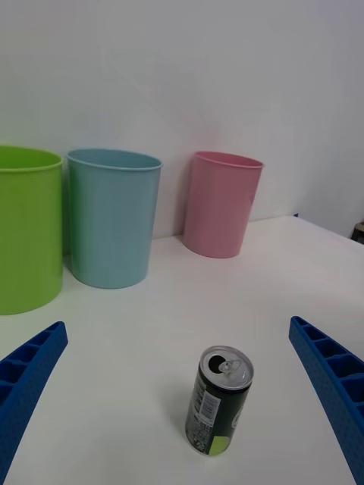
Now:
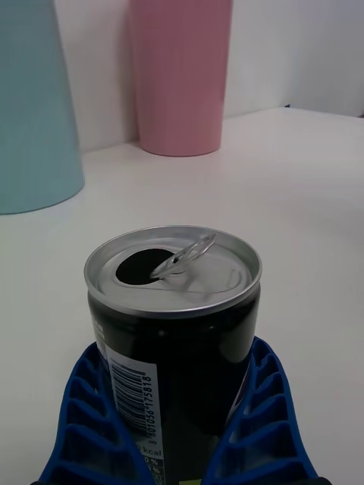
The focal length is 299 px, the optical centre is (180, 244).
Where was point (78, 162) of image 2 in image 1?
[148, 259]
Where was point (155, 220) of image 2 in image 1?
[193, 310]
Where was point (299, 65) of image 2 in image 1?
[309, 188]
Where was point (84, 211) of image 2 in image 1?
[149, 294]
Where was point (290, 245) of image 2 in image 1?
[274, 344]
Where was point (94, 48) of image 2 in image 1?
[167, 179]
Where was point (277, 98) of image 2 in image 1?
[288, 209]
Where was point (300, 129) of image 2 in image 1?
[301, 244]
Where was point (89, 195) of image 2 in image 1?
[151, 282]
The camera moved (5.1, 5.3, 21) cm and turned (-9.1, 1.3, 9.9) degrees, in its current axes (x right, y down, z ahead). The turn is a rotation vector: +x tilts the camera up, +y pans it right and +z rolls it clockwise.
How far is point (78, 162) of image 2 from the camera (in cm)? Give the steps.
Same point in image 1: (148, 259)
Lens distortion: small
Without the rotation = (148, 259) rotated by (9.1, -1.3, -9.9) degrees = (140, 218)
Disparity in x = 140 - 78 = 62 px
Pixels from centre = 140 - 180 = -40 px
Depth = (focal length · move right - pixels from centre · move ahead) / disparity = (299 · 5.1 - (-40) · 21) / 62 = (1524.9 - (-840)) / 62 = 2364.9 / 62 = 38.1 cm
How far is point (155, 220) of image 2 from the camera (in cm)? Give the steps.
Same point in image 1: (193, 310)
Lens distortion: small
Without the rotation = (193, 310) rotated by (9.1, -1.3, -9.9) degrees = (193, 259)
Disparity in y = 259 - 220 = 39 px
Pixels from centre = 259 - 244 = 15 px
Depth = (focal length · move down - pixels from centre · move ahead) / disparity = (299 · 5.3 - 15 · 21) / 39 = (1584.7 - 315) / 39 = 1269.7 / 39 = 32.6 cm
